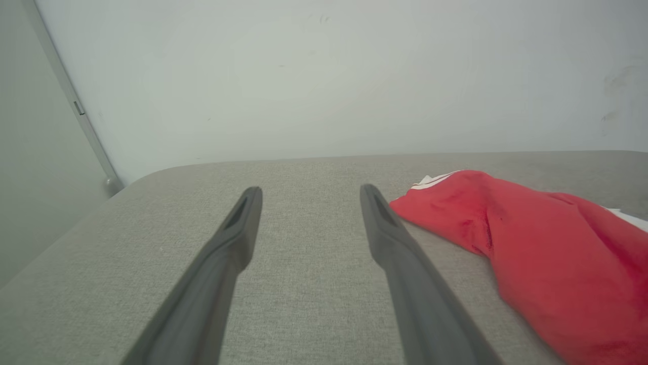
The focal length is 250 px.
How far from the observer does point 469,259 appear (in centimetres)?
24.3

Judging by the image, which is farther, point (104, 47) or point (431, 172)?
point (104, 47)

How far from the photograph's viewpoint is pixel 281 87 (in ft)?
1.99

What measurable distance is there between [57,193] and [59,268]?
44.5cm

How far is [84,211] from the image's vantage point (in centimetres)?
63.3

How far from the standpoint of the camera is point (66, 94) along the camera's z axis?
0.59m

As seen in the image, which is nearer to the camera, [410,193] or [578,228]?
[578,228]

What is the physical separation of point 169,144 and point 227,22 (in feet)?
1.19

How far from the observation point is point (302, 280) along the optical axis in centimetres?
23.6

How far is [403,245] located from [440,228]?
222 millimetres

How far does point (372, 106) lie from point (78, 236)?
605 millimetres

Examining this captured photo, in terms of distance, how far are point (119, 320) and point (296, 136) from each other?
1.714 ft

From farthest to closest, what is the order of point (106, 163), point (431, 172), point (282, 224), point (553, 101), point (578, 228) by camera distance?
point (106, 163), point (553, 101), point (431, 172), point (282, 224), point (578, 228)

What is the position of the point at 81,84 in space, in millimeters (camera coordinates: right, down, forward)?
(-616, -235, 614)

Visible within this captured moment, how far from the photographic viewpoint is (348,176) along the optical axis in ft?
1.33

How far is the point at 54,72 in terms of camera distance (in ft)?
1.85

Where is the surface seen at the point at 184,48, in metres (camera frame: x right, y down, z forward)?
(-0.318, -0.296, 0.570)

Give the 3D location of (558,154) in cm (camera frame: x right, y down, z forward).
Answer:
(45.8, -4.1, 45.4)

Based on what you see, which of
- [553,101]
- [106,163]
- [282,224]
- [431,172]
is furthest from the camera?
[106,163]

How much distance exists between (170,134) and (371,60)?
560 millimetres

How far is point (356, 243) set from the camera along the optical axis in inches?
10.66

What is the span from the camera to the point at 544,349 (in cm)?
17.3

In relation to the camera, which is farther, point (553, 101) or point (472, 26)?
point (553, 101)
